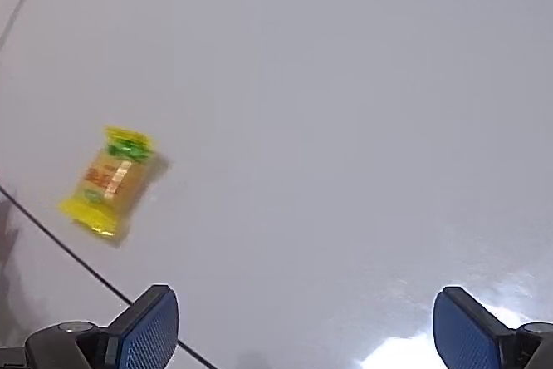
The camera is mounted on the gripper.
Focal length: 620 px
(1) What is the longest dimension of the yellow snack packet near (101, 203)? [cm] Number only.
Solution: 4.6
